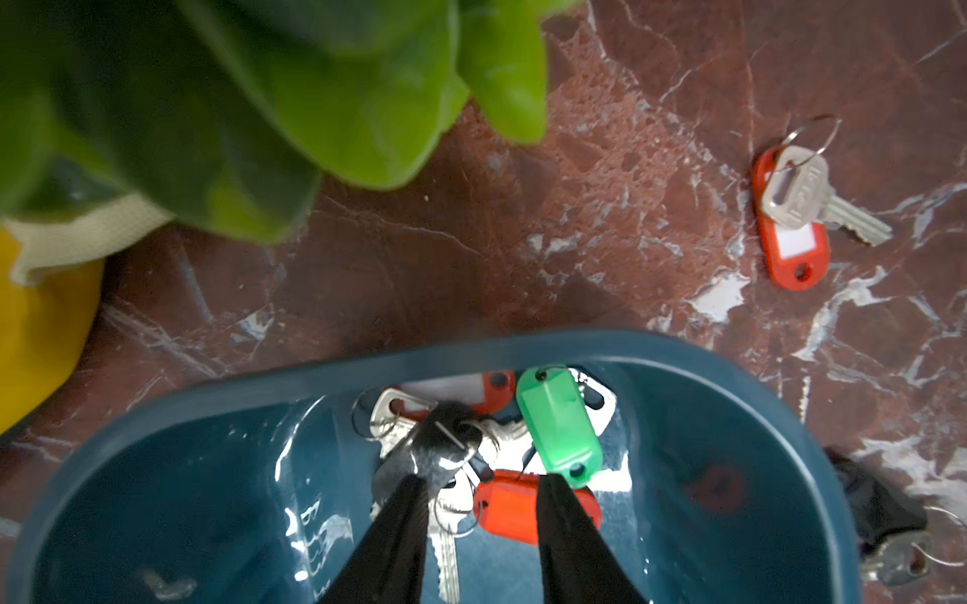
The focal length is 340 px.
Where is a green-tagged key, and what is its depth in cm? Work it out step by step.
Pixel: (549, 395)
Edges: (532, 437), (587, 415)
Span in pixels = sqrt((587 - 532)^2 + (437 - 415)^2) = 59 px
True span ≈ 2.1 cm
Depth = focal length * true span / span in pixels = 340 * 2.1 / 59 = 12.1 cm
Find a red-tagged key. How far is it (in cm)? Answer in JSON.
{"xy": [505, 500], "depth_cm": 12.5}
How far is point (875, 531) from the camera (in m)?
0.130
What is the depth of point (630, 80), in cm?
11.9
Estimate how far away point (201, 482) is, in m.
0.098
